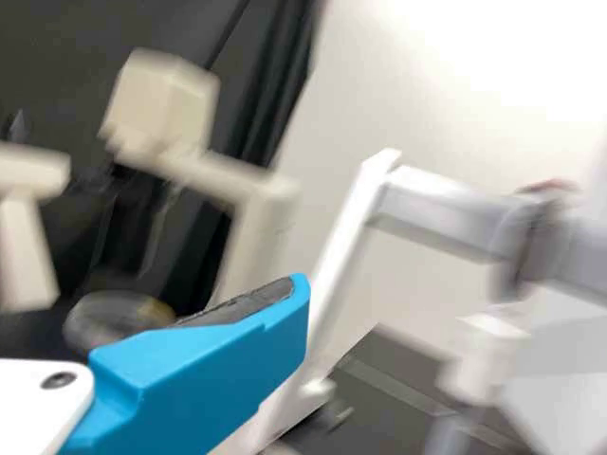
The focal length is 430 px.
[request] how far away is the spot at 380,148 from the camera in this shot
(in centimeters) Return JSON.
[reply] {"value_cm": 107.7}
